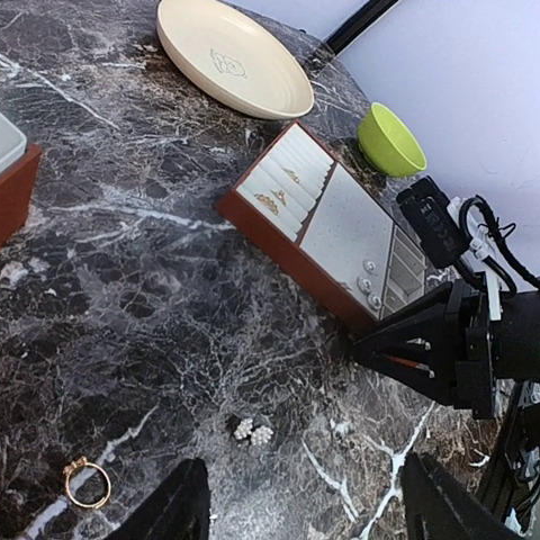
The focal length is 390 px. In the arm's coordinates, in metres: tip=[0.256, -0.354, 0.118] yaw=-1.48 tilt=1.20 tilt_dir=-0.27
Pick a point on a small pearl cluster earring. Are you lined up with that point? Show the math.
Small pearl cluster earring: at (252, 429)
Going straight down, the gripper lands at: (158, 486)
Gap right in the picture ≈ 0.053 m
Gap up in the picture ≈ 0.040 m
Picture right, in the arm's axes = (cos(yaw), sin(yaw)) = (cos(-1.48), sin(-1.48)) = (0.091, -0.996)
Picture up, in the arm's axes = (-sin(yaw), cos(yaw)) = (0.996, 0.091)
Move = gap right × picture right + gap up × picture up = 0.053 × (0.091, -0.996) + 0.040 × (0.996, 0.091) = (0.045, -0.049) m
New position = tip + move = (0.256, -0.354) + (0.045, -0.049) = (0.301, -0.403) m
Length of the move = √(0.045² + (-0.049)²) = 0.067 m
Lined up (within 0.02 m)? 0.067 ≥ 0.02, so no
